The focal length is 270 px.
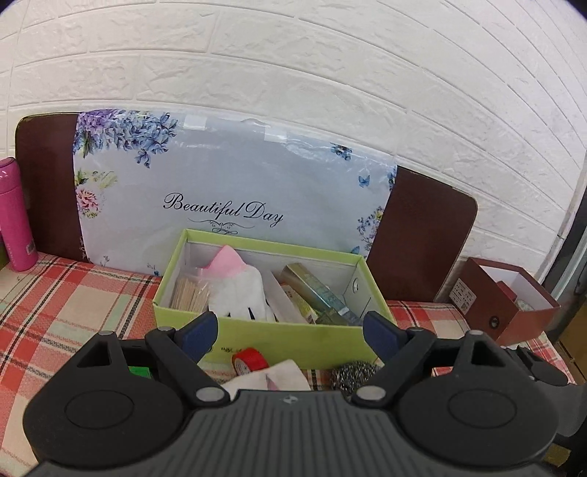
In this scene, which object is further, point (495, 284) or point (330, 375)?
point (495, 284)

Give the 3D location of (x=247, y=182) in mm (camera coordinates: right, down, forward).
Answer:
(-57, -89, 359)

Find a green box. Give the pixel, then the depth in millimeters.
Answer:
[272,336], 280 millimeters

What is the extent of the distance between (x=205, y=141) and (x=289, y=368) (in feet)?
0.941

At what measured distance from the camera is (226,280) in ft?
1.140

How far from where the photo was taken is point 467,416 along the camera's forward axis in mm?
43

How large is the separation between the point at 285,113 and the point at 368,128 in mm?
124

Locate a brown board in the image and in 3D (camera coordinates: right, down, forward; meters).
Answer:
(422, 235), at (0.234, -0.023, 0.441)

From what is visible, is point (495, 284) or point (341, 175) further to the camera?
point (495, 284)

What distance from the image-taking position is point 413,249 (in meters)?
0.453

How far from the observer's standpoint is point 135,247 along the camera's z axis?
0.387 meters

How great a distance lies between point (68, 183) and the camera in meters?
0.312

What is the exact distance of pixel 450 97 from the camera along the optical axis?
33.8 cm

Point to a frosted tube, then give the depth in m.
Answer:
(283, 306), 0.345 m

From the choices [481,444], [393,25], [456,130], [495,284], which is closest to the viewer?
[481,444]

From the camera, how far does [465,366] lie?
0.064 metres

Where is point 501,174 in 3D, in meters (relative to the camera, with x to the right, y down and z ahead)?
(0.433, -0.152, 0.419)

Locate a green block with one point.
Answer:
[139, 372]

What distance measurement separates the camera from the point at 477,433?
3.8cm

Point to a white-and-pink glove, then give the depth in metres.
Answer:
(239, 290), 0.334 metres

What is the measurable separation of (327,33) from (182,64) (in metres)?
0.201

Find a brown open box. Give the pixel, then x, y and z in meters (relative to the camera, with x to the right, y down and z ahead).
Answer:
[503, 305], at (0.402, 0.107, 0.389)

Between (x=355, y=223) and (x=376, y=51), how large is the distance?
10.50 inches
